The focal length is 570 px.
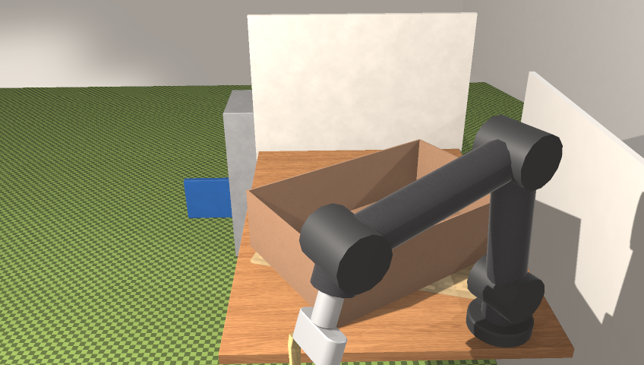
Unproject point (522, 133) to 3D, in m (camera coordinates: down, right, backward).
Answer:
(-0.086, 0.351, -0.989)

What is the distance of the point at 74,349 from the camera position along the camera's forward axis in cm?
249.5

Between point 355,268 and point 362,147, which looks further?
point 362,147

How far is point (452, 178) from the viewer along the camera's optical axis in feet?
3.133

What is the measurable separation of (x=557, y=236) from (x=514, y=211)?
2.746 feet

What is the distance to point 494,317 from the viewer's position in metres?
1.197

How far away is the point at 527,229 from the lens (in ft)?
3.557

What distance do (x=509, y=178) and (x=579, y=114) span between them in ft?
2.539

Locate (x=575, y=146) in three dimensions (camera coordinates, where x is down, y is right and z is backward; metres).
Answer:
(-0.106, 0.741, -1.657)

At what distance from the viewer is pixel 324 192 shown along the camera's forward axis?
1.611 metres

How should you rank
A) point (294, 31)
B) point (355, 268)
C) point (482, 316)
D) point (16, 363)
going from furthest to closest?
point (16, 363) → point (294, 31) → point (482, 316) → point (355, 268)

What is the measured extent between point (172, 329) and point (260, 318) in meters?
1.485

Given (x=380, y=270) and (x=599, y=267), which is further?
(x=599, y=267)

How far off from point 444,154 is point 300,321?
2.841 feet

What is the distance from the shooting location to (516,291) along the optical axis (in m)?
1.125

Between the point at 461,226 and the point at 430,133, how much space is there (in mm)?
775

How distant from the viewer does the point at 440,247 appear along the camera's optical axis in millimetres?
1348

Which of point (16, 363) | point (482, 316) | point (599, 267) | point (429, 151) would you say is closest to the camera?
point (482, 316)

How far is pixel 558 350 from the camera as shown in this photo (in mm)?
1190

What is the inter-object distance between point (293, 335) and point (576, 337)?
3.480 feet

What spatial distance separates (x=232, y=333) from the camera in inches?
48.57

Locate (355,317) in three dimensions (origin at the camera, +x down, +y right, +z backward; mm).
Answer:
(302, 76, -1267)

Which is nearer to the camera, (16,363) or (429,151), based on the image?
(429,151)
